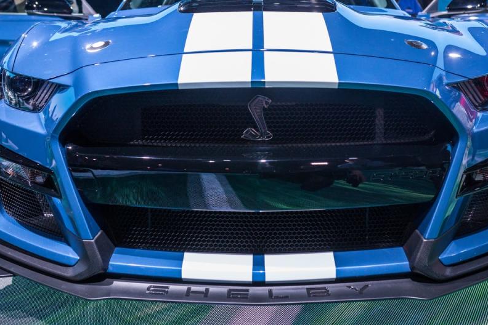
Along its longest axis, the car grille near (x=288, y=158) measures 4 feet.
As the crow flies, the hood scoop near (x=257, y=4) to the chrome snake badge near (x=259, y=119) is 3 feet.
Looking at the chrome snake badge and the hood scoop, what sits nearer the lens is the chrome snake badge.
